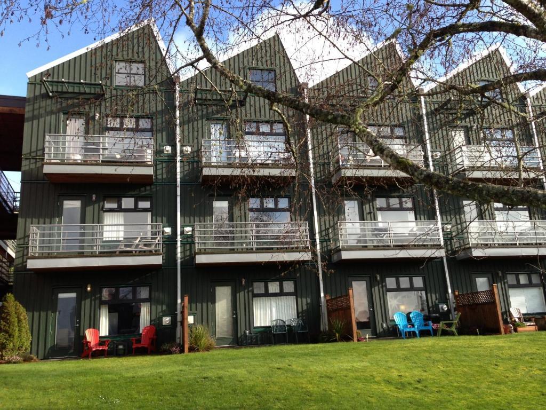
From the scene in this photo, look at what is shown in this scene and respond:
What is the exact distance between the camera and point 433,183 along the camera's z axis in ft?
16.6

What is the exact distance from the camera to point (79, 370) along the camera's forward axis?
10.6 meters

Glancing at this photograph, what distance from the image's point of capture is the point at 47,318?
1552cm

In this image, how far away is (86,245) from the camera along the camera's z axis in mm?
15594

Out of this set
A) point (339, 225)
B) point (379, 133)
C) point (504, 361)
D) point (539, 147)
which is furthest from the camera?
point (339, 225)

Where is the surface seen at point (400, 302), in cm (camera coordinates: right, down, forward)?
(459, 351, 1781)

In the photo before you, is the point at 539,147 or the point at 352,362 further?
the point at 352,362

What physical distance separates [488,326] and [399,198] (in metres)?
5.50

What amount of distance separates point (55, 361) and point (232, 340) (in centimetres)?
537

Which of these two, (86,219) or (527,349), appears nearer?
(527,349)

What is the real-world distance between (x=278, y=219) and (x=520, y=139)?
8.09 metres

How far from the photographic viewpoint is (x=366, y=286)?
698 inches

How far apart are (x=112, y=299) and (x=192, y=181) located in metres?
4.79

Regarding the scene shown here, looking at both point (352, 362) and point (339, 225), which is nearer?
point (352, 362)

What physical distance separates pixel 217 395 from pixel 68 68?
45.6 feet

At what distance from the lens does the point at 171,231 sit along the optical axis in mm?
16891

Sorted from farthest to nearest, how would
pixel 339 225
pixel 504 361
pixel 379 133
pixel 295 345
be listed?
pixel 339 225 > pixel 295 345 > pixel 504 361 > pixel 379 133

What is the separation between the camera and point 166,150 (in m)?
17.5

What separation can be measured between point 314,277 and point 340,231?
73.0 inches

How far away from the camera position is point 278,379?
9.13m

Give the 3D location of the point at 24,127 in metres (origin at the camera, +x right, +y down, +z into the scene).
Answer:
(-8.45, -2.62, 16.88)

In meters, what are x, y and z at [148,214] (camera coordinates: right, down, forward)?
(-4.28, 0.34, 17.03)

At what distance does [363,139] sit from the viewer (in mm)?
5883
